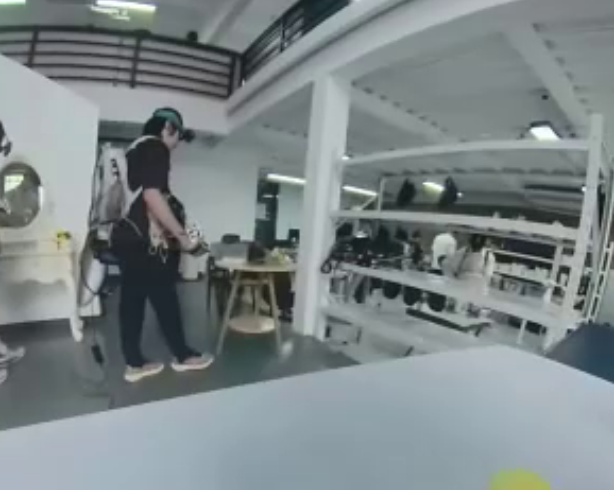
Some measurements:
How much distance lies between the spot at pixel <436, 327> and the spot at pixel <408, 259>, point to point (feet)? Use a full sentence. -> The direct distance between the spot at pixel <436, 327> and the spot at pixel <408, 259> works out to 2.1 feet.
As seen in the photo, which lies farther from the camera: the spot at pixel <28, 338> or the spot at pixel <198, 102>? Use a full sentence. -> For the spot at pixel <28, 338> versus the spot at pixel <198, 102>, the deeper object is the spot at pixel <198, 102>.
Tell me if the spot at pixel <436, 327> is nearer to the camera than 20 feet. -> yep
